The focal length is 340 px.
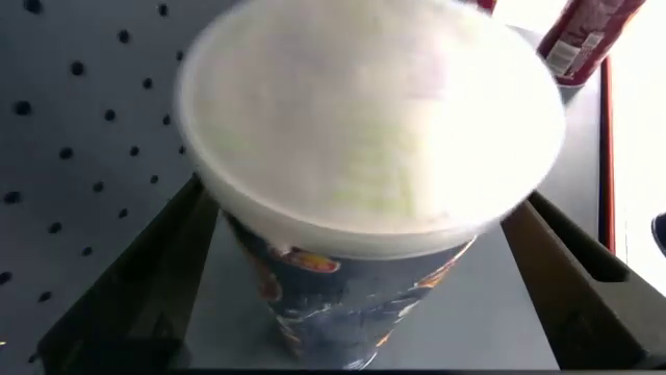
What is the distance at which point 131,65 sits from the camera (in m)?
0.162

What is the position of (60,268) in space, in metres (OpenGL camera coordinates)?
(-0.131, -0.036, -0.165)

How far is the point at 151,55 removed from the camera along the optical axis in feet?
0.555

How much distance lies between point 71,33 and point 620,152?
1.418ft

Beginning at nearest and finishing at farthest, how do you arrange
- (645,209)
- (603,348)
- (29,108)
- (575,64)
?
(603,348) < (29,108) < (645,209) < (575,64)

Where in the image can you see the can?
[349,301]

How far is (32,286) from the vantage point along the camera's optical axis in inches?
6.14

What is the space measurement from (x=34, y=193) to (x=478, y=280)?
262 millimetres

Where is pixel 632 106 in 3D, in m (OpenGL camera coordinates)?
(0.332, 0.097, -0.371)

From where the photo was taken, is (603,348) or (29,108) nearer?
(603,348)

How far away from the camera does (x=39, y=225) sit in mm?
148

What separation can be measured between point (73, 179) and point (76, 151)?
1.3 cm

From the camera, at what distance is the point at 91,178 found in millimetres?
163

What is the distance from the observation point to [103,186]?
172 mm

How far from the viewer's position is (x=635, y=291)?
0.075 meters

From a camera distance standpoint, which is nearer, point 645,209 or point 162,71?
point 162,71

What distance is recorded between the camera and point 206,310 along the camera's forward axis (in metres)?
0.236

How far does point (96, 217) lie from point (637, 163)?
0.442 m
